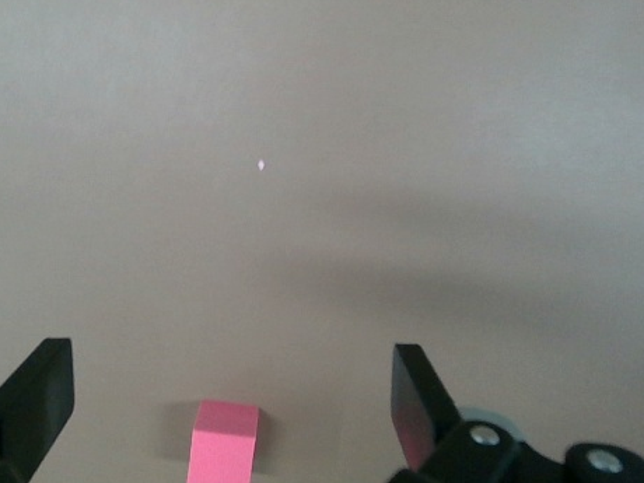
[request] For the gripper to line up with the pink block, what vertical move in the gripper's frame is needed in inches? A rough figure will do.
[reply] 9 inches down
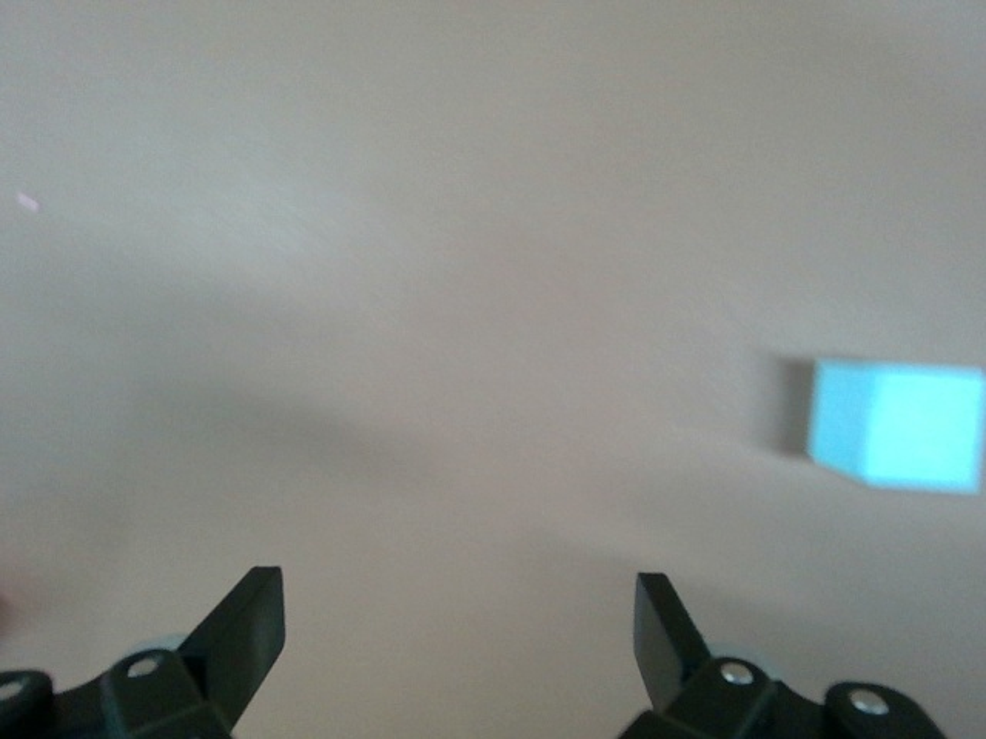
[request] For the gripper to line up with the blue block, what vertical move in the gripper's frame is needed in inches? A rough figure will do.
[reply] 1 inch up
